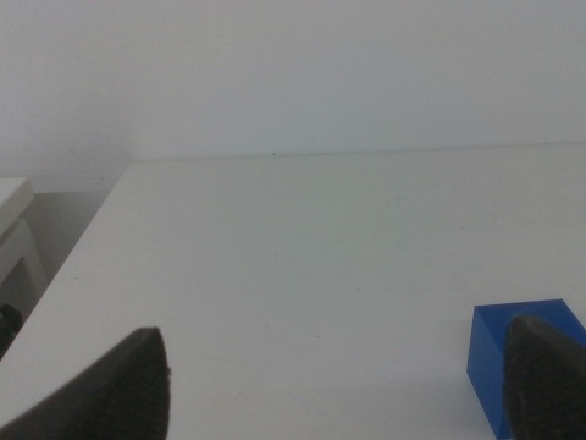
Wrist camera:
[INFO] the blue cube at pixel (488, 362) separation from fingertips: 0.20 metres
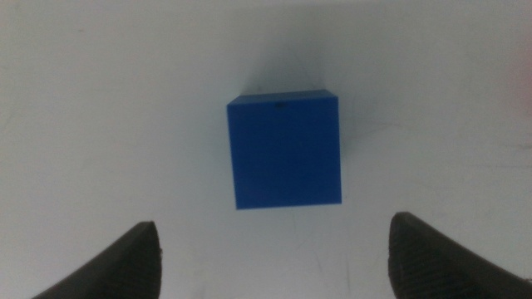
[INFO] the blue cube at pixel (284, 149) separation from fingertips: 0.06 metres
